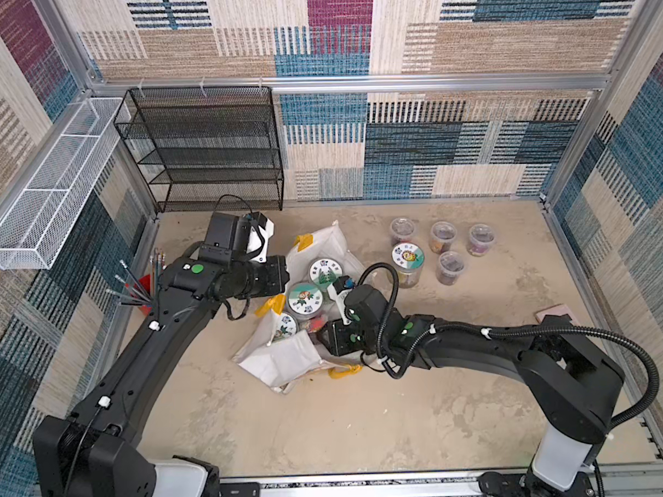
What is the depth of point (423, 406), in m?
0.86
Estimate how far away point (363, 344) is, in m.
0.76
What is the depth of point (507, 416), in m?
0.85
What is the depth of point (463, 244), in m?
1.13
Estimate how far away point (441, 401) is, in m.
0.86
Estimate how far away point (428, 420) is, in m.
0.84
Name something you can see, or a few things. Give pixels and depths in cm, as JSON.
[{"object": "clear seed jar dark contents", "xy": [481, 236], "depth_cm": 107.6}, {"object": "clear seed jar red contents", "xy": [443, 231], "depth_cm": 108.6}, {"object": "clear plastic seed jar", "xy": [404, 227], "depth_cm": 110.1}, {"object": "bundle of coloured pencils", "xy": [157, 258], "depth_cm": 91.0}, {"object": "red metal pencil bucket", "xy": [145, 281], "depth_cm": 93.5}]
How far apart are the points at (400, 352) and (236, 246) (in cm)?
30.4
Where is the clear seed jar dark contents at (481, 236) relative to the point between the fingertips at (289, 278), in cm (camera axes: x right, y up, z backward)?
46.7, 8.6, -27.5
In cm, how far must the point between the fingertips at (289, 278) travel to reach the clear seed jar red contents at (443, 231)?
47.8
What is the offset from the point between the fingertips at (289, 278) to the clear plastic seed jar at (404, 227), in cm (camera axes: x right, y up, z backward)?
27.1, 10.9, -30.0
